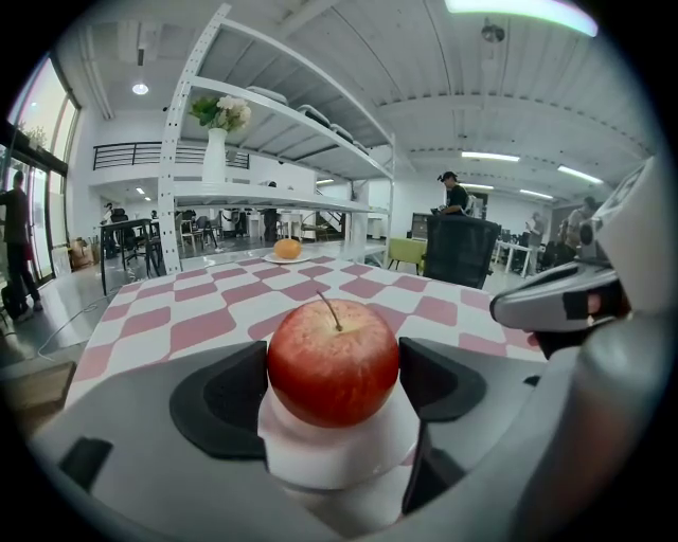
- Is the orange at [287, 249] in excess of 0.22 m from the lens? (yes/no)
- Yes.
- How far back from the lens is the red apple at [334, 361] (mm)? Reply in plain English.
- From where the picture was taken, the red apple at [334, 361] is about 61 mm away.
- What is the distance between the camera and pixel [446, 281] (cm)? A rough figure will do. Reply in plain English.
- Pixel [446, 281] has a depth from the camera of 108 cm.
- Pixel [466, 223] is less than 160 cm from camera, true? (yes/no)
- Yes.
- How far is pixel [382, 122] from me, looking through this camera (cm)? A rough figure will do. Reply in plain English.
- Relative to the camera, pixel [382, 122] sits at a depth of 220 cm.
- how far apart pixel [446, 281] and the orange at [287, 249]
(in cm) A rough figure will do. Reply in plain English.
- The vector from pixel [446, 281] to the orange at [287, 249] has a length of 116 cm.
